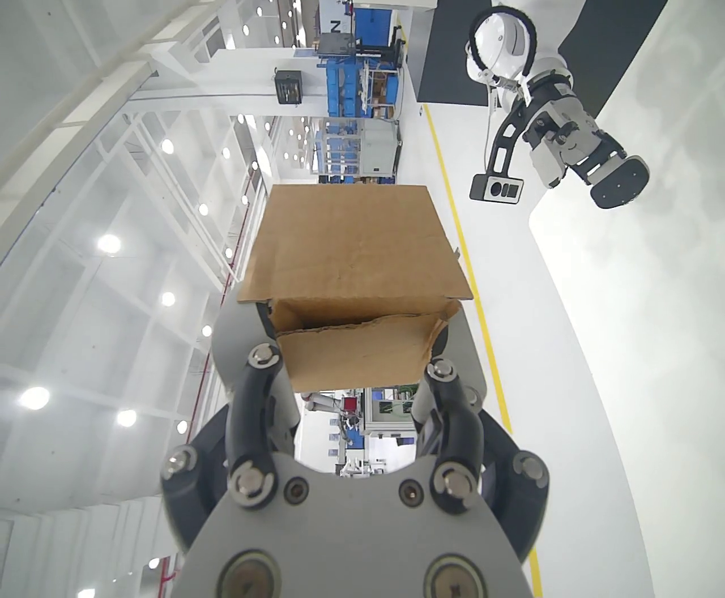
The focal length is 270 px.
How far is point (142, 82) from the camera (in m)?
5.13
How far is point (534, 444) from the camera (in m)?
1.56
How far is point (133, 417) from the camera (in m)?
5.92
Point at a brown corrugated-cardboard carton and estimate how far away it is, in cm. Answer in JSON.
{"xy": [361, 279], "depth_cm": 9.8}
